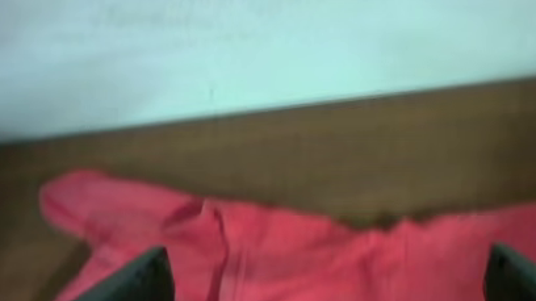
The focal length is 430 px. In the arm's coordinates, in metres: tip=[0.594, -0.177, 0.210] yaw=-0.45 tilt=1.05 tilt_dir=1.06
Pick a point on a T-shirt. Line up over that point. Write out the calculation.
T-shirt: pixel (294, 281)
Going straight down, the gripper lands: below the picture
Error right in the picture ≈ -0.002 m
Error up in the picture ≈ 0.043 m
Picture right, in the arm's axes = (cos(yaw), sin(yaw)) = (cos(-0.45), sin(-0.45)) = (0.900, -0.435)
Picture up, in the arm's axes = (-sin(yaw), cos(yaw)) = (0.435, 0.900)
Move = error right × picture right + error up × picture up = -0.002 × (0.900, -0.435) + 0.043 × (0.435, 0.900) = (0.017, 0.040) m
New position = tip + move = (0.594, -0.177) + (0.017, 0.040) = (0.611, -0.137) m
Distance to move = √(0.017² + 0.040²) = 0.043 m
Lined up already (within 0.02 m)? 0.043 ≥ 0.02, so no
